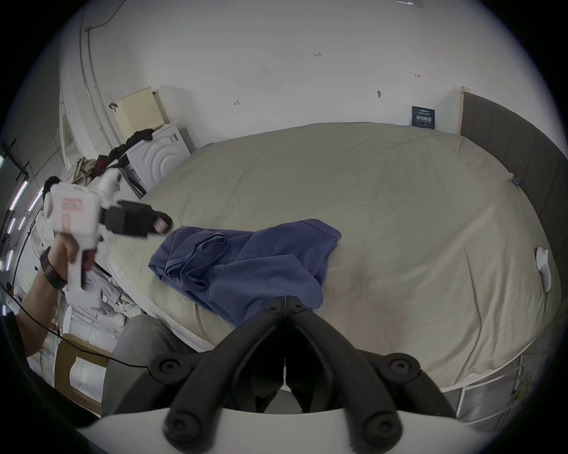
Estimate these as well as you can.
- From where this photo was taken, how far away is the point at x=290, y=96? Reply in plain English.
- The depth of the point at x=290, y=96 is 88.1 centimeters.
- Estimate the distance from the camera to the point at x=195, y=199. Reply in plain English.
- In this image, the depth of the point at x=195, y=199 is roughly 55.3 centimeters.
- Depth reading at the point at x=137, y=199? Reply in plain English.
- In this image, the depth of the point at x=137, y=199 is roughly 91.0 centimeters.
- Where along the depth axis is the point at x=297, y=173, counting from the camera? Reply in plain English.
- Seen from the camera, the point at x=297, y=173 lies at a depth of 49.2 centimeters.
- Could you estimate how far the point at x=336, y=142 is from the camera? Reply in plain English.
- The estimated depth of the point at x=336, y=142 from the camera is 61.1 centimeters.
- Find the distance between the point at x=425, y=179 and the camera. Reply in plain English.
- From where the picture was taken, the point at x=425, y=179 is about 34.6 centimeters away.
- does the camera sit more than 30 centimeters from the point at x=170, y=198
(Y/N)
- Y.
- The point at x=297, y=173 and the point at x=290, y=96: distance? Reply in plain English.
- As the crow flies, the point at x=297, y=173 to the point at x=290, y=96 is 79.5 centimeters.
